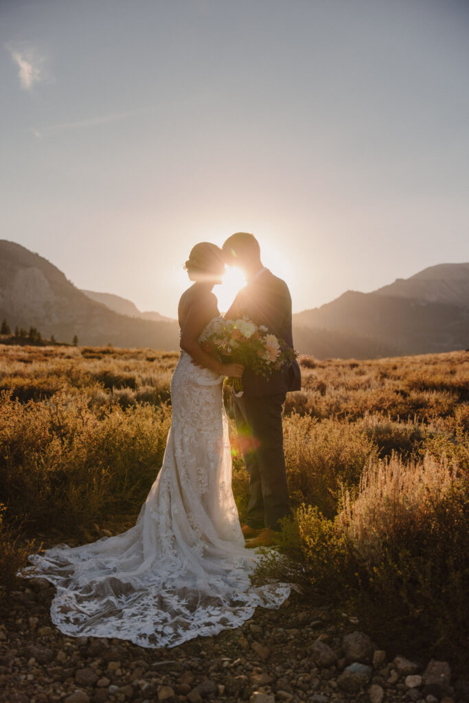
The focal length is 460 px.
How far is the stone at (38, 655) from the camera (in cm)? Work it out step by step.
Edges: (26, 649), (52, 658)
Real span ≈ 15.6 cm
Span in the image = √((52 - 26)² + (658 - 649)²) = 28 px
Depth = focal length × real span / span in the image = 460 × 15.6 / 28 = 256.3 cm
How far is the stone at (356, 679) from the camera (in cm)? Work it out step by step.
Edges: (337, 678), (371, 678)
Real span ≈ 17.0 cm
Span in the image = 371 - 337 = 34 px
Depth = focal length × real span / span in the image = 460 × 17.0 / 34 = 230.0 cm
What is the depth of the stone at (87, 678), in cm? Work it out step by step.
Edges: (74, 677), (98, 677)
Real span ≈ 12.6 cm
Span in the image = 98 - 74 = 24 px
Depth = focal length × real span / span in the image = 460 × 12.6 / 24 = 241.5 cm
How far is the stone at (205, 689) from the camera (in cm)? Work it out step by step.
Edges: (198, 691), (217, 686)
Real span ≈ 10.3 cm
Span in the image = √((217 - 198)² + (691 - 686)²) = 20 px
Depth = focal length × real span / span in the image = 460 × 10.3 / 20 = 236.9 cm
